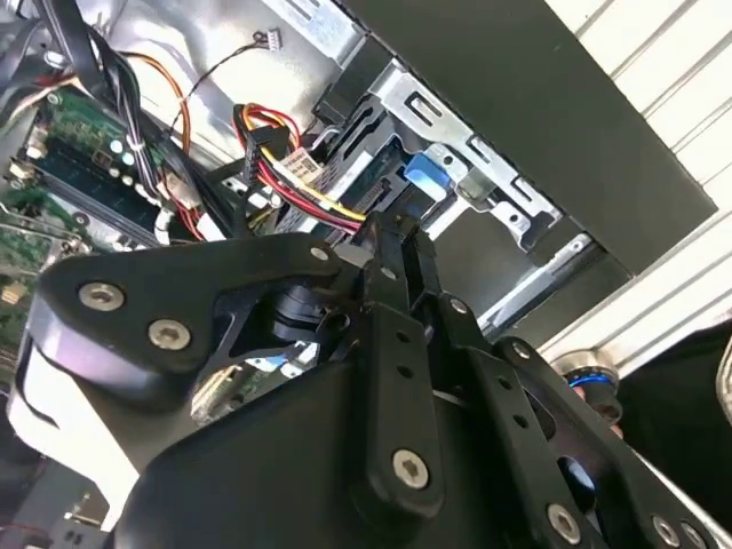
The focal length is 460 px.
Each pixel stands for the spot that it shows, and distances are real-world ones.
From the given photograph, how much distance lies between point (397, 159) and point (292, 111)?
16.2 cm

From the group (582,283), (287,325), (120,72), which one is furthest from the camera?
(120,72)

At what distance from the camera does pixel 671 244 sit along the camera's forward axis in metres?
0.16

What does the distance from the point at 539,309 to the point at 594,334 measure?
289mm

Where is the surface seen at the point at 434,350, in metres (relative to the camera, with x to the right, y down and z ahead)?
(0.018, 0.020, 0.118)

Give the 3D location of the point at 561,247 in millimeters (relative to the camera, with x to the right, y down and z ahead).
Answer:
(73, -9, 169)

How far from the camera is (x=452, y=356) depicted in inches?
4.24

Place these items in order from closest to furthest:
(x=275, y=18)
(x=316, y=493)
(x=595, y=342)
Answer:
1. (x=316, y=493)
2. (x=275, y=18)
3. (x=595, y=342)

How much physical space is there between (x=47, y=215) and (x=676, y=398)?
2.679 feet

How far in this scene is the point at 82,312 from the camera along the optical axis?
6.5 centimetres

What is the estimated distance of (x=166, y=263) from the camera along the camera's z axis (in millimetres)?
83

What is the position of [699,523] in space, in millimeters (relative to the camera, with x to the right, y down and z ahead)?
(62, 46, 83)

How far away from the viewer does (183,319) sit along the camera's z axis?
0.242ft

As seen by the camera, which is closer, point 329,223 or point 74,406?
point 74,406

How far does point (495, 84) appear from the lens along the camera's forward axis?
5.19 inches

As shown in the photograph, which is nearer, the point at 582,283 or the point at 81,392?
the point at 81,392

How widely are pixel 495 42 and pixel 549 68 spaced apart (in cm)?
1.8

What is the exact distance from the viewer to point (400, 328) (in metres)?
0.09

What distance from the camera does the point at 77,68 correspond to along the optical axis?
0.588 ft

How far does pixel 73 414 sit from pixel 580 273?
6.43 inches

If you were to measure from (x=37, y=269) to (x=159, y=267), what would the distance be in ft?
1.11

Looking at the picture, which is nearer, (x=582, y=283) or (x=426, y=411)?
(x=426, y=411)

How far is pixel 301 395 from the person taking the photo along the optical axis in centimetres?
7.5
